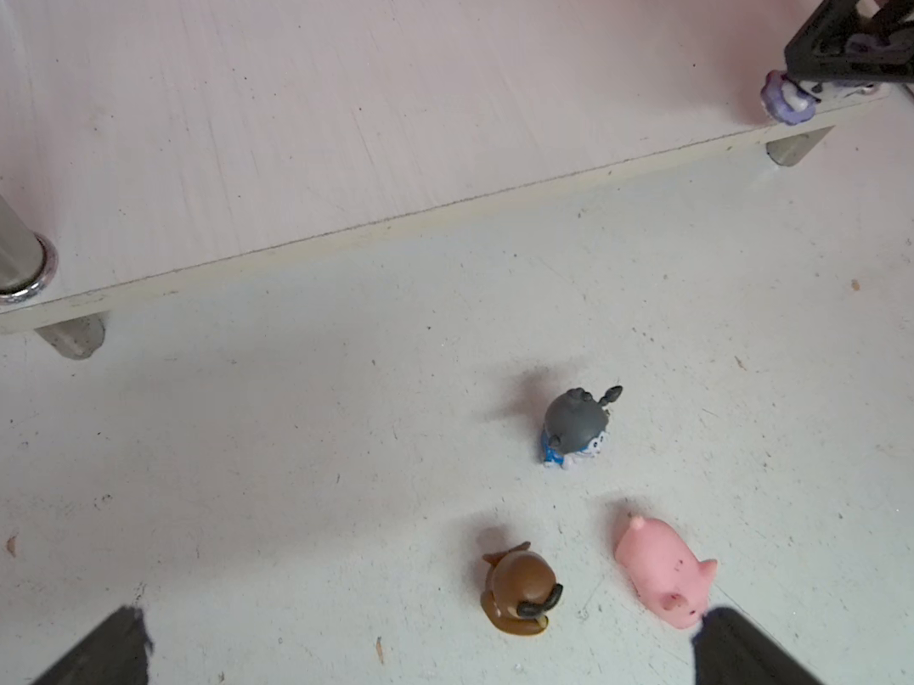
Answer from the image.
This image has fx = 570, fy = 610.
In a sideways sweep starting at the far left edge of the camera view, does the gripper line up with the pink pig before or after its current spot?
after
If a person looks straight into the lens, is the pink pig on their right side relative to the brown figurine at pixel (521, 594)?
no
If a rail moved the gripper sideways until it reached the dark figurine at pixel (578, 418), would it carry the gripper left or right in the camera image?
right
